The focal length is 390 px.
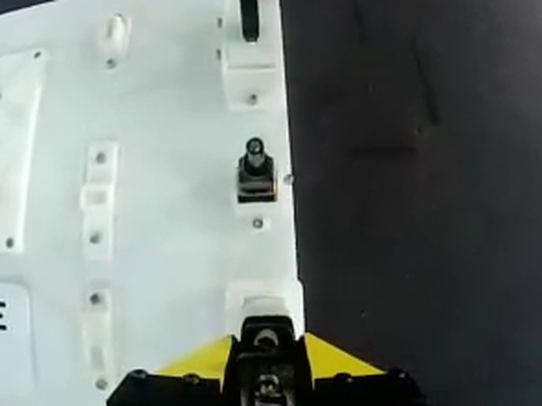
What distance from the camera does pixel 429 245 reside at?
0.19 m

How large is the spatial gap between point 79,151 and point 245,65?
95 millimetres

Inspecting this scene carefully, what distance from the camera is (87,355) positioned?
0.16 meters

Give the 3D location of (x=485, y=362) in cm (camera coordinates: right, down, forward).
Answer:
(11.6, 8.8, 17.5)

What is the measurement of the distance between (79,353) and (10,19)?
220 millimetres

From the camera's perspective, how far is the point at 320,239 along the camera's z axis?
0.19m

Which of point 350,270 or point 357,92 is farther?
point 357,92

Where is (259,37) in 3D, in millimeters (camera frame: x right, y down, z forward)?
(-6, -80, 177)

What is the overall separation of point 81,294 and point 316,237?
118 mm

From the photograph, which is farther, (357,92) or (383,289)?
(357,92)

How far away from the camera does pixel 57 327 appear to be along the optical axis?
16.6 centimetres

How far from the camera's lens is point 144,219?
0.585 ft

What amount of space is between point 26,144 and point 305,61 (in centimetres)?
16.1

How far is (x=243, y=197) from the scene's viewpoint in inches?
6.41

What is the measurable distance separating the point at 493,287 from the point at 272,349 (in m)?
0.14

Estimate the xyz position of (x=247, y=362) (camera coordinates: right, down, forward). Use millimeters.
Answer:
(-7, 44, 100)

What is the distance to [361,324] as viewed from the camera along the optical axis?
0.585 feet

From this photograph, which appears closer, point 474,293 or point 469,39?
point 474,293

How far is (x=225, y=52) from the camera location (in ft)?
0.58

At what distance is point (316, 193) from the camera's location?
0.626ft

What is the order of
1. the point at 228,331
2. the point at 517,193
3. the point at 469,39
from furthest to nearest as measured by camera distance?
the point at 469,39
the point at 517,193
the point at 228,331

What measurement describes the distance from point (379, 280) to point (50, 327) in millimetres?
166

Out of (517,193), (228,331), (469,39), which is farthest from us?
(469,39)
